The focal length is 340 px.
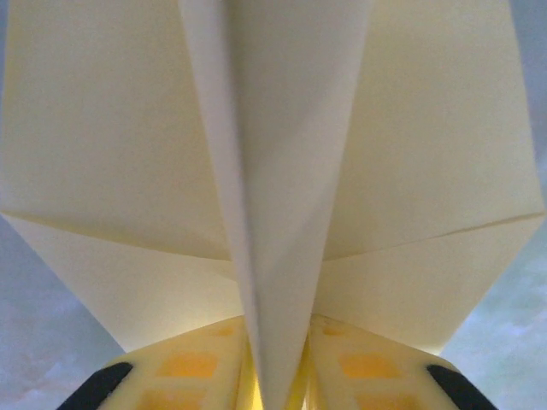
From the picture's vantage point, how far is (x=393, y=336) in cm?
9.4

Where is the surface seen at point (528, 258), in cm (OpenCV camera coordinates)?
(6.9, 1.4, 9.0)

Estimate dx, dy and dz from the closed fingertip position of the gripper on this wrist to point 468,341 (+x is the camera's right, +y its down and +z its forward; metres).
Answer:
(0.055, 0.010, 0.001)

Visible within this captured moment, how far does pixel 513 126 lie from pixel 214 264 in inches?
3.20

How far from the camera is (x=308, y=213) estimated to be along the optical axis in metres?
0.09

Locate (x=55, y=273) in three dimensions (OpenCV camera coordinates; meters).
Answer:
(-0.057, 0.018, 0.086)

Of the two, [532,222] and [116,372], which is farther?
[532,222]

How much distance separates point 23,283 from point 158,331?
37mm

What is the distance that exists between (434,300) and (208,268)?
0.06 metres

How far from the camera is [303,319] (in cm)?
8.9

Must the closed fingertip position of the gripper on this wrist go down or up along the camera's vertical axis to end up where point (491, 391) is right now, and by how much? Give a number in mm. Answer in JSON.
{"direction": "down", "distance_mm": 27}

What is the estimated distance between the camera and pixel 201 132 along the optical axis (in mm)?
79

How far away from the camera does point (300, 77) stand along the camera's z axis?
7.6 centimetres

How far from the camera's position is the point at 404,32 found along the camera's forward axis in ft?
0.24

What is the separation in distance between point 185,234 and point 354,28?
0.06 metres

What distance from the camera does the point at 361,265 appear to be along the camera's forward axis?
89mm

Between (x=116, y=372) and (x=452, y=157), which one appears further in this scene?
(x=452, y=157)

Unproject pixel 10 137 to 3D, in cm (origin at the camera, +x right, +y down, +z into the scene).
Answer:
(-6.2, -1.6, 7.8)

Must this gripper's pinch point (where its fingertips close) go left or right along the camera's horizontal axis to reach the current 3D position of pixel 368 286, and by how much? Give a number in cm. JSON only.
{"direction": "right", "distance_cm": 2.5}

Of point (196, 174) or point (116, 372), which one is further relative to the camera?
point (196, 174)

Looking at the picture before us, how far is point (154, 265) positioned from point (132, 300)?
0.040 feet

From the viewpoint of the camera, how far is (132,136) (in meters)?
0.08

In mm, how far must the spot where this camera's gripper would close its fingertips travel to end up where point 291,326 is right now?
9

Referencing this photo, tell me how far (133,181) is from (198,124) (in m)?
0.02

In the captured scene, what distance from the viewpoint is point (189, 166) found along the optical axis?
3.20 inches
